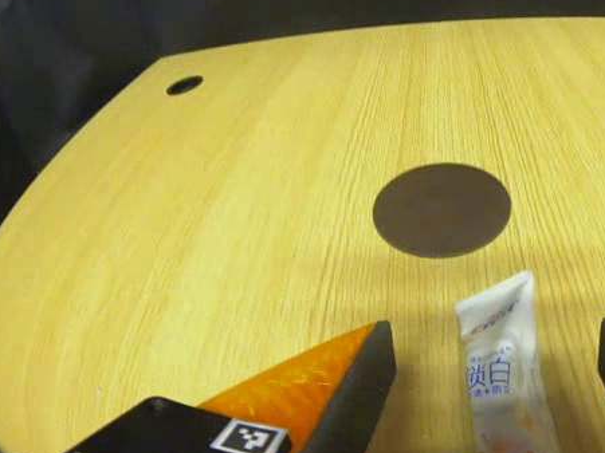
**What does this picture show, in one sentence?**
It shows a gripper's view of a light wooden table with a dark round disc and a white toothpaste-like tube on it.

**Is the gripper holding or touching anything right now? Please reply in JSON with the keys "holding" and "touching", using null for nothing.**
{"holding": null, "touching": null}

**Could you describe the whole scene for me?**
A light wood-grain table with a curved edge fills most of the view, with a dark background beyond it. A dark round disc lies on the table, a smaller dark circle sits near the far left corner, and a white tube with blue Chinese characters is at the lower right. Parts of a black and orange gripper, one carrying a black-and-white square marker, show at the bottom of the frame.

**Find the distance between the dark round coaster near (442, 209) and the white toothpaste tube near (511, 414). A rough figure will do.**
5 inches

**Depth reading at the surface at (274, 140)? A rough figure will do.**
14 inches

**Looking at this photo, what's the depth of the white toothpaste tube near (511, 414)? A rough figure will do.**
5 inches

**Which is closest to the camera between the dark round coaster near (442, 209) and the surface at (350, 397)?**
The surface at (350, 397)

